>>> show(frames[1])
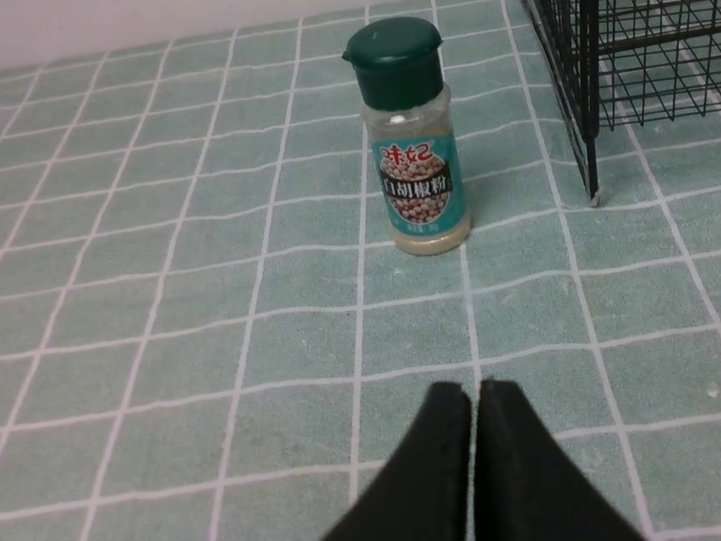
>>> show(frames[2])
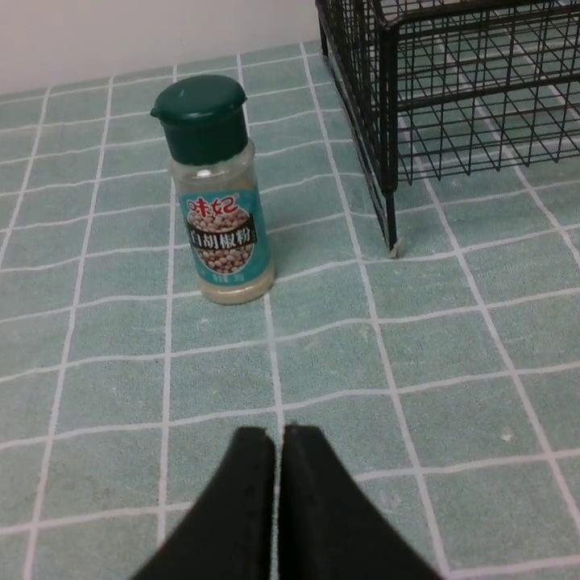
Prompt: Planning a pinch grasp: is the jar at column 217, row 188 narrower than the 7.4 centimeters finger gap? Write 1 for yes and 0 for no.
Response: 1

